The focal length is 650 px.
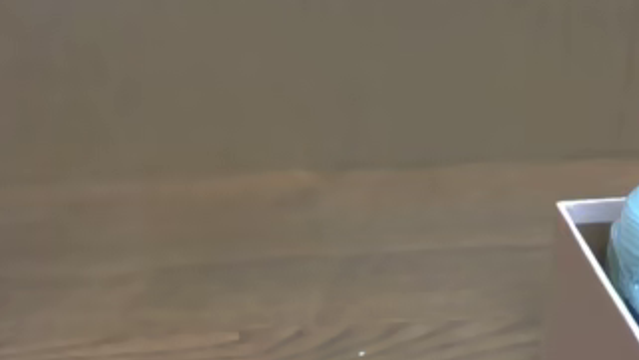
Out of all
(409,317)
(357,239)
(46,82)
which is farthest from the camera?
(46,82)

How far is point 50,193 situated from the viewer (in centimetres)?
62.0

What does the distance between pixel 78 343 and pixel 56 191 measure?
24.6 centimetres

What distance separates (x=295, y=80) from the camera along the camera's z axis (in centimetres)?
59.0

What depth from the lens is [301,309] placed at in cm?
41.3

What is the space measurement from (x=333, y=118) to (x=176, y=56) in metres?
0.144

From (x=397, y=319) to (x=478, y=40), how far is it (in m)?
0.282

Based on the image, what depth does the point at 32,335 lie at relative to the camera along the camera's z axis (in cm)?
41.8

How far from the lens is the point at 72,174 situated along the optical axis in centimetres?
64.5

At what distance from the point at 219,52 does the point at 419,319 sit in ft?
1.018

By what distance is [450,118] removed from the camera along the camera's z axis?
0.593 metres

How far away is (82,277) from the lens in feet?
1.564

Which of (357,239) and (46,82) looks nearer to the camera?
(357,239)

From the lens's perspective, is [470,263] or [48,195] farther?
[48,195]

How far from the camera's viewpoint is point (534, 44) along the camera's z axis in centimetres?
56.0

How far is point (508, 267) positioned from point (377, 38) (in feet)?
0.782

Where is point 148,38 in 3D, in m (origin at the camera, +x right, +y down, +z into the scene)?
(-0.142, -0.118, 0.586)

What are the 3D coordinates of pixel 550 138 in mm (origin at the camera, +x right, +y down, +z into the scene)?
(217, -40, 592)

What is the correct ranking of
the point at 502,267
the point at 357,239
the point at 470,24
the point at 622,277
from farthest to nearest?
the point at 470,24 → the point at 357,239 → the point at 502,267 → the point at 622,277

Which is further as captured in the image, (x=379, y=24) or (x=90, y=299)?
(x=379, y=24)

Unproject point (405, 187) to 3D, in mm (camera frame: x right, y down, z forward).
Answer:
(76, 8, 566)

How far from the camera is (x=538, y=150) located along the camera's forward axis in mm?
599

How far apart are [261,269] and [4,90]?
0.311 metres
